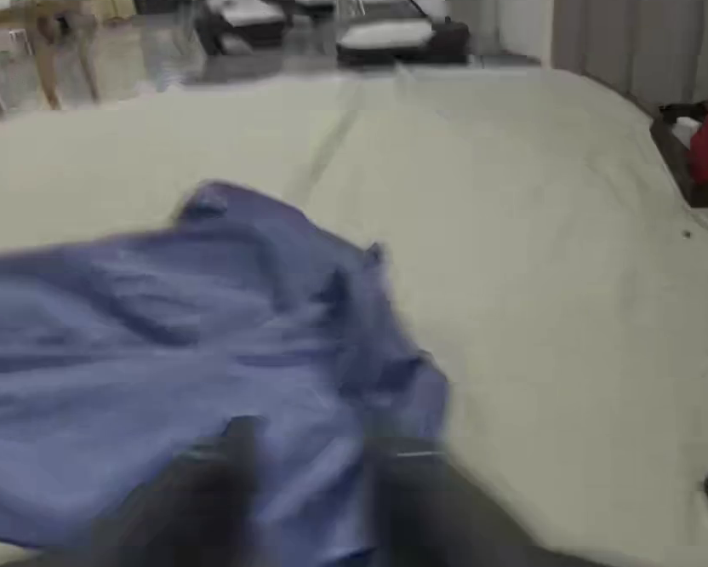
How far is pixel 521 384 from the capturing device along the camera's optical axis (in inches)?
12.25

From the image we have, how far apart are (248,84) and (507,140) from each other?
0.594 metres

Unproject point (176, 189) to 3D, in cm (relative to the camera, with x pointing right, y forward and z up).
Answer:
(-21.7, 55.4, 11.2)

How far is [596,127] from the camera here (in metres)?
0.660

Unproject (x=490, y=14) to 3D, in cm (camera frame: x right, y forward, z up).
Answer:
(97.7, 288.3, 179.8)

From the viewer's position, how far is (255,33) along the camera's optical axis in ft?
10.700

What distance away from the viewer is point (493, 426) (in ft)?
0.939

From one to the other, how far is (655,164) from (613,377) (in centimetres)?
39.3

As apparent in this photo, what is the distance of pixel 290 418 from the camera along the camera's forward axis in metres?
0.266

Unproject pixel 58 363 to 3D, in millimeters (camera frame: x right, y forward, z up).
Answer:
(-208, 300, -63)

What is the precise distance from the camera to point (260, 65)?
3084 millimetres

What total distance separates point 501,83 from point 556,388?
0.741 m

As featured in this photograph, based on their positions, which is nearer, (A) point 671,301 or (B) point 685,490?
(B) point 685,490

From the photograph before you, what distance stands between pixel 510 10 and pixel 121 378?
3.233 m

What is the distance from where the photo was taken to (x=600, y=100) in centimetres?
76.0

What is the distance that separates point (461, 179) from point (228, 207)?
0.913 feet

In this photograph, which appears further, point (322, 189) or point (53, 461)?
point (322, 189)

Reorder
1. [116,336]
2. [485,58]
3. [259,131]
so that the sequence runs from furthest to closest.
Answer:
1. [485,58]
2. [259,131]
3. [116,336]

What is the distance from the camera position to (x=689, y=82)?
58.5 centimetres

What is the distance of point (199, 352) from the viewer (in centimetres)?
31.2

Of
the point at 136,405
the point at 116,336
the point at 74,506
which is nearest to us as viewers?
the point at 74,506

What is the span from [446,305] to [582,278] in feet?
0.418

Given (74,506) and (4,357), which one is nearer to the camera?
(74,506)
